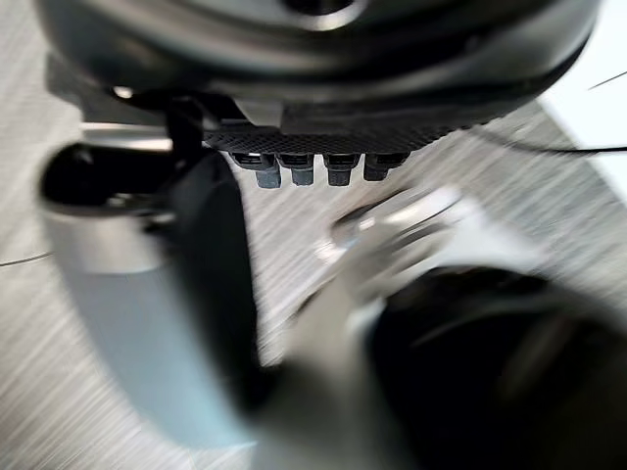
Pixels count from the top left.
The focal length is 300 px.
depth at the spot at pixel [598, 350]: 0.108 metres.
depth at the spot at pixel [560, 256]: 0.553 metres.
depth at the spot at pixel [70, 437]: 0.771 metres.
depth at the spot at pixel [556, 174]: 0.528 metres.
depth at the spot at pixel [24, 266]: 0.688 metres.
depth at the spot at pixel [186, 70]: 0.044 metres.
